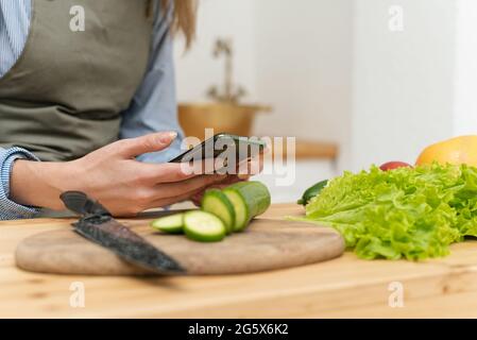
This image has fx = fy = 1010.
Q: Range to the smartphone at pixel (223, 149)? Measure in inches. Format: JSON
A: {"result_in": 46.4}
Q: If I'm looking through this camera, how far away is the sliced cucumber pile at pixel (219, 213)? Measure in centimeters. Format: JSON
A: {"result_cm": 106.1}
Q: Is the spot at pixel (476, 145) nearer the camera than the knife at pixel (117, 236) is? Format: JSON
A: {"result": false}
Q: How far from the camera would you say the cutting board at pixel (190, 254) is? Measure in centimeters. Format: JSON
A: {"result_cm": 97.9}
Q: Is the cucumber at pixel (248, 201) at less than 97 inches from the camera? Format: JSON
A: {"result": true}
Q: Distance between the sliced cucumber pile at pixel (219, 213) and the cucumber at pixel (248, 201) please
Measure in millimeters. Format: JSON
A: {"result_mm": 49}
